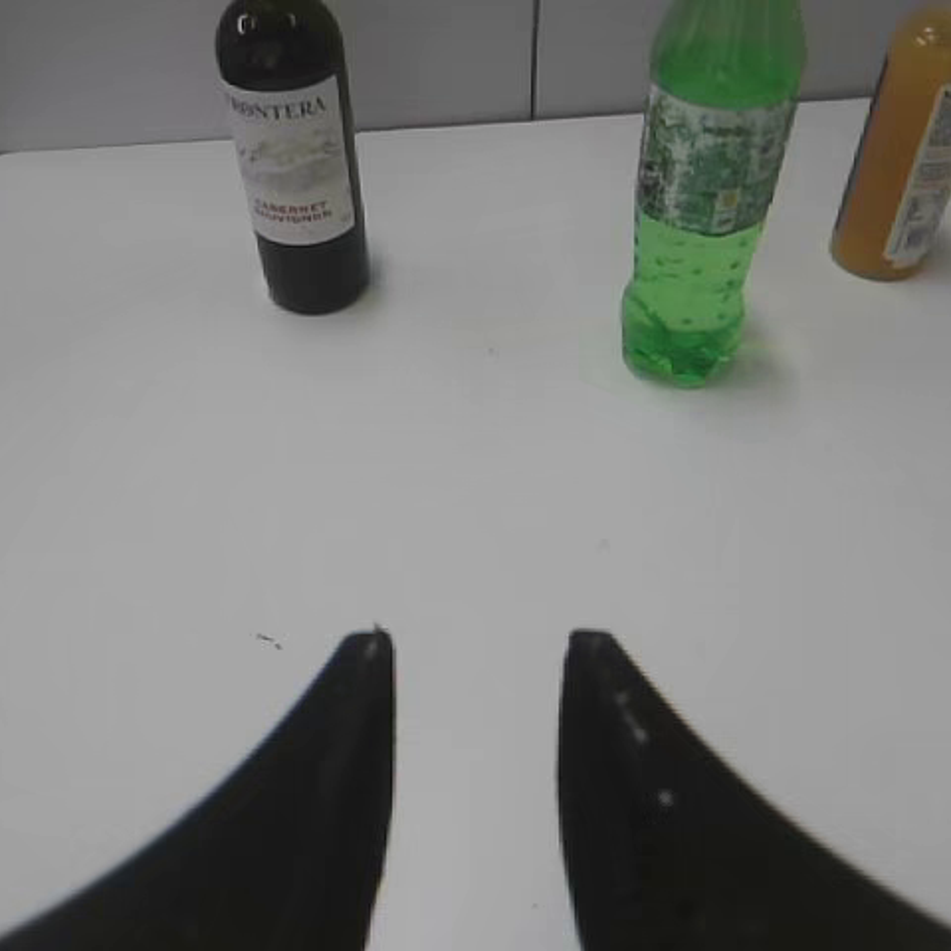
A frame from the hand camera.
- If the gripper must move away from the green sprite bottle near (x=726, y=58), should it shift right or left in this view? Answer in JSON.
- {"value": "left"}
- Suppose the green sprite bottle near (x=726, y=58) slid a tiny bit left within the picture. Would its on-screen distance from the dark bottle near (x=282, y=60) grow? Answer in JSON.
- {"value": "no"}
